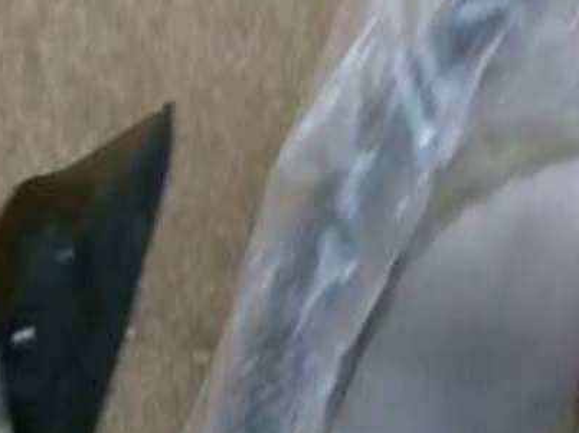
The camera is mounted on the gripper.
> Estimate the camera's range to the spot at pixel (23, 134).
14.7 inches
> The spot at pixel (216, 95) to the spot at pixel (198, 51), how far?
0.9 inches
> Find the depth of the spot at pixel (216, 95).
15.3 inches
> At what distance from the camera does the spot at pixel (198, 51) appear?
15.4 inches
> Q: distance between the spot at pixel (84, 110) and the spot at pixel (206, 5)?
3.1 inches
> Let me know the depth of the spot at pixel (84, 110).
15.0 inches
